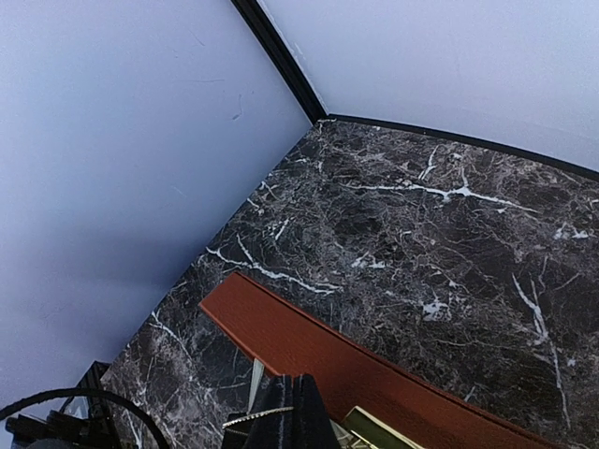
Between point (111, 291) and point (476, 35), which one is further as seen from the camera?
point (111, 291)

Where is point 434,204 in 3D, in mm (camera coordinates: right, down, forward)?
(185, -27, 386)

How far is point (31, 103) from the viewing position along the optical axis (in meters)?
0.355

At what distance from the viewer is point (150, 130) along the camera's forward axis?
1.632 ft

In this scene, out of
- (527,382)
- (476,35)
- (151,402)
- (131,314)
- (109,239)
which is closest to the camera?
(527,382)

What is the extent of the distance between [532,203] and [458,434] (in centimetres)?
34.5

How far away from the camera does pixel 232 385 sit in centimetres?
37.4

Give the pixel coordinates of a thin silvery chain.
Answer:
[257, 413]

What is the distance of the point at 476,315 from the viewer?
0.280 metres

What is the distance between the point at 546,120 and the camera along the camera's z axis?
0.304m

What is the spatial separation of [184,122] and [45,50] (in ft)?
0.918

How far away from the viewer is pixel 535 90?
28.7cm

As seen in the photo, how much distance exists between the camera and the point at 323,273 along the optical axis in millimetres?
413

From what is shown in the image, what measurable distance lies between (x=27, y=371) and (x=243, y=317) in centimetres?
65.6

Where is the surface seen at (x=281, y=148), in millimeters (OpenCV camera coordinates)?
(-21, -167, 681)

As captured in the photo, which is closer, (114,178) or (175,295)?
(114,178)

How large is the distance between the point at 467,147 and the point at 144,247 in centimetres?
57.0

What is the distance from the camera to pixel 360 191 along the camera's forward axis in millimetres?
465
